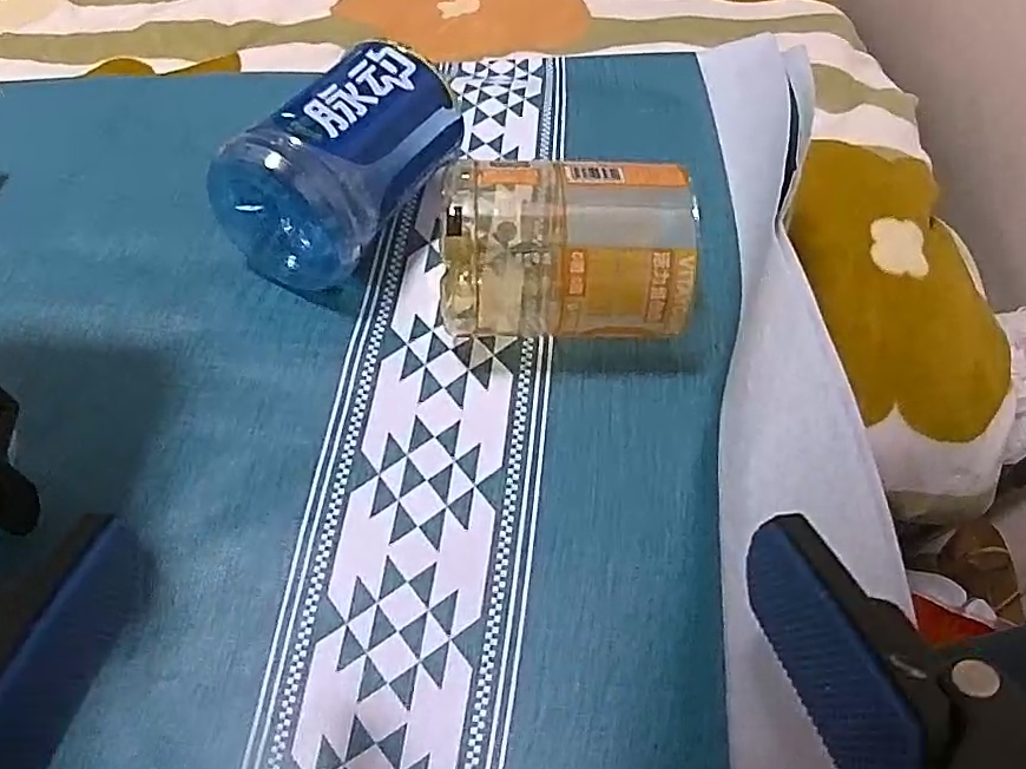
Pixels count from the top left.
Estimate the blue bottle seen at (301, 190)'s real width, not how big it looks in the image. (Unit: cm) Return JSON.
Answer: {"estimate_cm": 4.9}
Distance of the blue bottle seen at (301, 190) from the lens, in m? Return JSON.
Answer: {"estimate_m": 0.207}
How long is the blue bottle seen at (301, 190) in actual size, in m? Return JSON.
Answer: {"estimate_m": 0.089}
